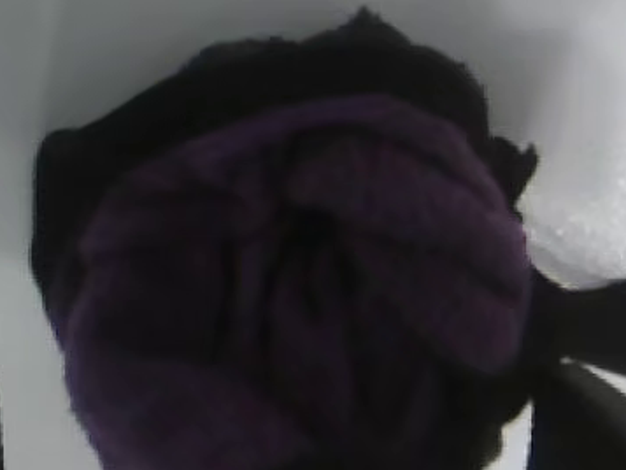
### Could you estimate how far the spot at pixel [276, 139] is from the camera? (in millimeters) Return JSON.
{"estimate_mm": 126}

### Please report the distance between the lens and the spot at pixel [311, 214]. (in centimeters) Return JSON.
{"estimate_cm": 12.8}

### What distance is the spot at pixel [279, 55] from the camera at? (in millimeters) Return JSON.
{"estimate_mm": 128}

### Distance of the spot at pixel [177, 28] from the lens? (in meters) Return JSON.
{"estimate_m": 0.167}

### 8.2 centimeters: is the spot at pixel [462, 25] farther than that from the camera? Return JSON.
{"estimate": true}

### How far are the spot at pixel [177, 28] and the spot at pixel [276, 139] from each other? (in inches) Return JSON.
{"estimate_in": 2.1}

